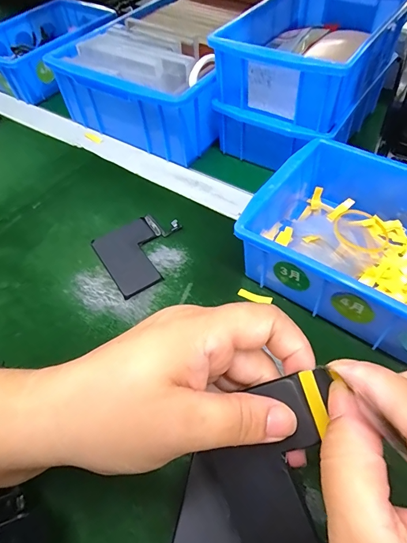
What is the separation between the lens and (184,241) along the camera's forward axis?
1.116 ft

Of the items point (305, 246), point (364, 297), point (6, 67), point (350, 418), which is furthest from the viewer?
point (6, 67)

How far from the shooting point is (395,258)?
0.295 metres

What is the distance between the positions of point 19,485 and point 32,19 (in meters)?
0.673

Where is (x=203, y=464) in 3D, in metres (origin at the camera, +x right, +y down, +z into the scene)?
(0.000, 0.112, 0.209)

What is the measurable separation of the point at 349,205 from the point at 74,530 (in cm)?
32.2

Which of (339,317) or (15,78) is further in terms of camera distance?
(15,78)

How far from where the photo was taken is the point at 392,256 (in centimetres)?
29.7

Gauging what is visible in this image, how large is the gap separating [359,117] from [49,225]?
1.174 feet

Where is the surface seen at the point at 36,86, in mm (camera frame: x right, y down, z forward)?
(-243, -268, 521)

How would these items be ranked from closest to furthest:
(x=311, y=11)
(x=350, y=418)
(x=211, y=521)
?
(x=350, y=418) → (x=211, y=521) → (x=311, y=11)

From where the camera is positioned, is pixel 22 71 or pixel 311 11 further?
pixel 22 71

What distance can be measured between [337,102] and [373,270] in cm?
14.9

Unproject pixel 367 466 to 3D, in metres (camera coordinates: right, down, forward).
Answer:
(0.054, 0.064, 0.118)

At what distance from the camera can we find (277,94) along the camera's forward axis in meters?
0.330

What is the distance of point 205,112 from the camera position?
37.9cm

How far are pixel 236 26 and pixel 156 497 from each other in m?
0.403

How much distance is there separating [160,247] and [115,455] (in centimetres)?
22.4

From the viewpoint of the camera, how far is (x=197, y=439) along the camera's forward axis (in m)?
0.136

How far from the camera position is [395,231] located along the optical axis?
0.315 m

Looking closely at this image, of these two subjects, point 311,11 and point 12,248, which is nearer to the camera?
point 12,248

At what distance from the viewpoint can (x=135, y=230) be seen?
34.8 cm

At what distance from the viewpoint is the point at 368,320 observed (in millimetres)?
243
